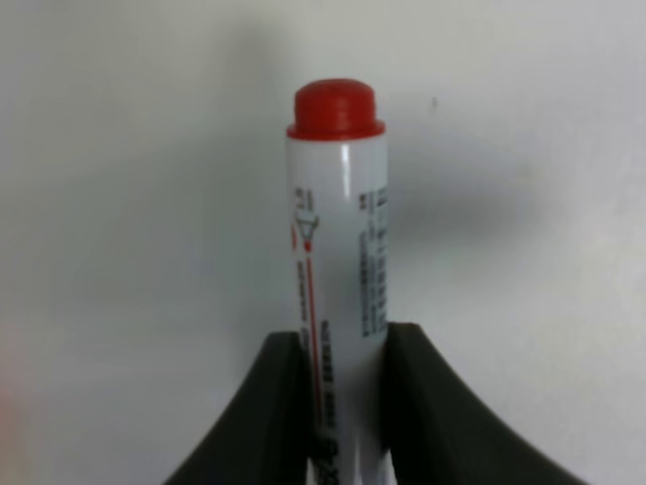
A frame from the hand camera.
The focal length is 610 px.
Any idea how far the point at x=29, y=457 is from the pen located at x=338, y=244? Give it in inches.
I'd say 5 in.
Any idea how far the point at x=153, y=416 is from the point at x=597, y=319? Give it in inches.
I'd say 5 in.
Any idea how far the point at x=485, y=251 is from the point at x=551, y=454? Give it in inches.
I'd say 2 in.
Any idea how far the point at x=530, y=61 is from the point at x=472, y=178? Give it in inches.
I'd say 1 in.
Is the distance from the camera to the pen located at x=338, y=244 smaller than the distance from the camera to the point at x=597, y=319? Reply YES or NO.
YES
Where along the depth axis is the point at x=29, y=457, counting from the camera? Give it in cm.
Approximately 18 cm.
